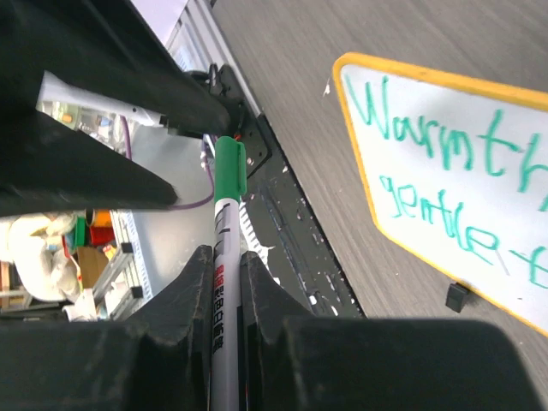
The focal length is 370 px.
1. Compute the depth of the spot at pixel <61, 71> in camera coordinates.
Approx. 0.105 m
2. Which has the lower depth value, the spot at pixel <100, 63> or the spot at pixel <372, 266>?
The spot at pixel <100, 63>
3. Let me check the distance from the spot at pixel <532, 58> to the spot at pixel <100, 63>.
Approx. 0.351 m
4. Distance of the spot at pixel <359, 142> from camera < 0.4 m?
Yes
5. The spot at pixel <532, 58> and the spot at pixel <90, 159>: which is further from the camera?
The spot at pixel <532, 58>
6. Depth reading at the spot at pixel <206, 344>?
Approx. 0.100 m
